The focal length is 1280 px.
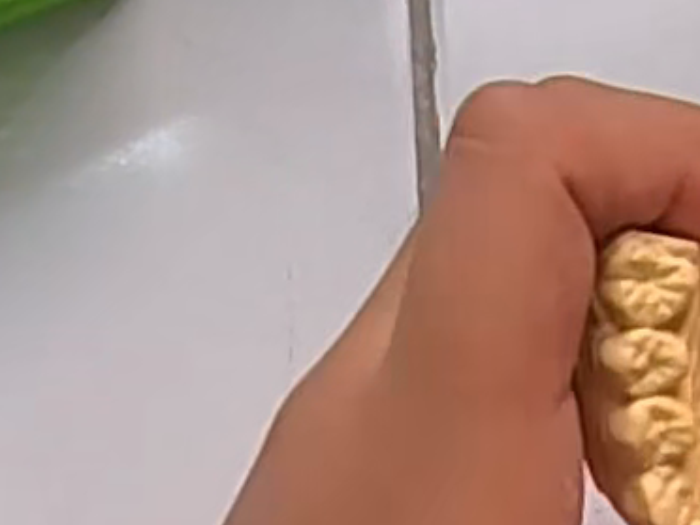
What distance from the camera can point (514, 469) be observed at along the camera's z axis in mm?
129

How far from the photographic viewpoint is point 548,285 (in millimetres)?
129

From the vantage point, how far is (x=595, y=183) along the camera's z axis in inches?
5.20

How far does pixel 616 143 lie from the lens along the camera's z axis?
0.134 metres

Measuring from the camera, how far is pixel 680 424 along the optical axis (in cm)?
13.8

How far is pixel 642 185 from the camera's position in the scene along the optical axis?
134mm

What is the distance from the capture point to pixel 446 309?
13.2cm

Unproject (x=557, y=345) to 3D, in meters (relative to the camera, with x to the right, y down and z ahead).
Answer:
(0.021, 0.009, 0.130)

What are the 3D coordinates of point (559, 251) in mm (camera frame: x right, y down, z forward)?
(21, -1, 129)

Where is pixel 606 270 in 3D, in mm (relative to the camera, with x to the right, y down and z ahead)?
(28, 1, 137)

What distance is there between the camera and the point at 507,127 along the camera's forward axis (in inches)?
5.25

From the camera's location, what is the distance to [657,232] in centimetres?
13.9
